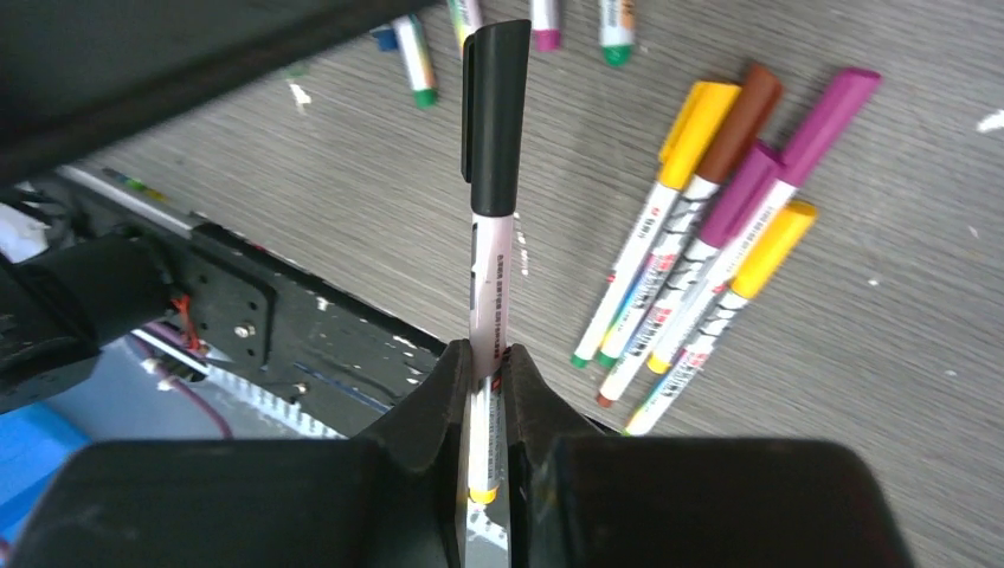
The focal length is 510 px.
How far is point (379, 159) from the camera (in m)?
0.254
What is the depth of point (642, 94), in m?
0.199
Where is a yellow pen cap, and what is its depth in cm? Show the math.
Pixel: (709, 101)
Endpoints: (676, 121), (711, 141)
Size in the image = sqrt((711 - 676)^2 + (141 - 121)^2) = 40 px
Actual size: about 1.5 cm
Distance = focal length * actual size / size in the image = 510 * 1.5 / 40 = 19.1 cm
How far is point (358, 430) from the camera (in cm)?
34.8
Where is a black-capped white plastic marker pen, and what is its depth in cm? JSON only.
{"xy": [496, 46], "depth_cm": 10.3}
